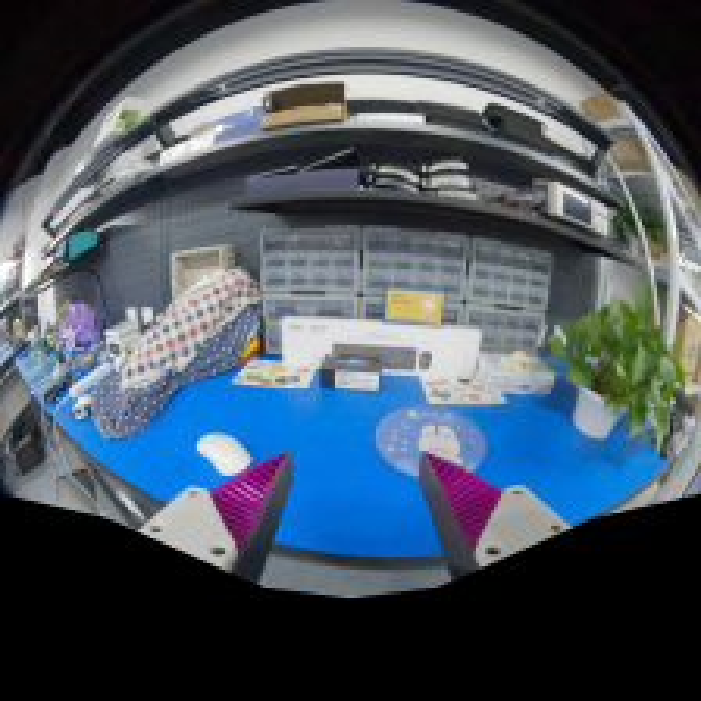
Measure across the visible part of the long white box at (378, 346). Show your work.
Physical size ≈ 53.3 cm
Edge pixels: (281, 340), (478, 354)
Apparent size = √((478 - 281)² + (354 - 340)²) = 197 px
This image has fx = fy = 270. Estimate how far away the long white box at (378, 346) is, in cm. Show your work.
Distance = focal length · physical size / apparent size = 270 · 53.3 / 197 = 73.1 cm
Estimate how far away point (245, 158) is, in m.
0.73
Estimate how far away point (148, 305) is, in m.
1.01
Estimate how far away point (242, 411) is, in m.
0.55
